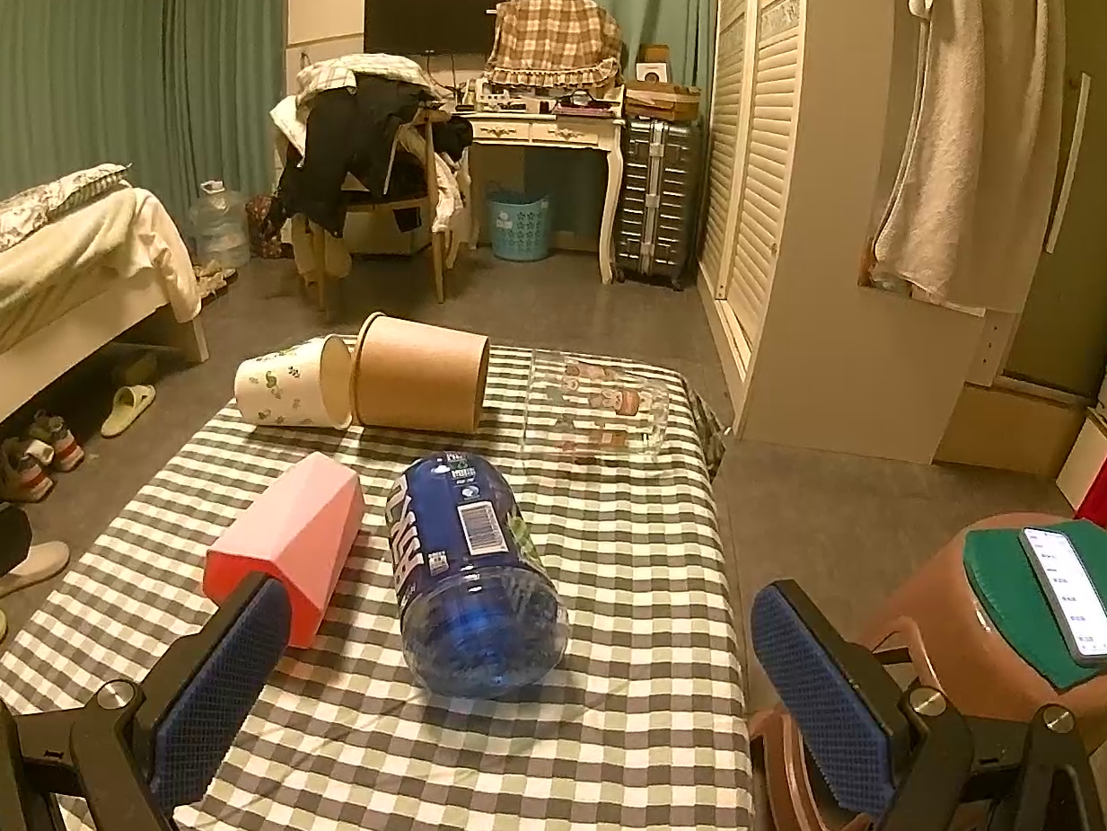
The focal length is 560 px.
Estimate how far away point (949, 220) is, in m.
0.859
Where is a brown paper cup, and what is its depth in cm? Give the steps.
Location: (417, 373)
Edge pixels: (354, 366), (485, 382)
Size in pixels = √((485 - 354)² + (382 - 366)²) = 132 px
True size ≈ 9.1 cm
Distance = focal length · true size / size in pixels = 560 · 9.1 / 132 = 38.6 cm
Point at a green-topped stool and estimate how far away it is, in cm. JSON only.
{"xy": [975, 624], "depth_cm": 30.7}
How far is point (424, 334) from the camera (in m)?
0.383
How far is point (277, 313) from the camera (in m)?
1.964
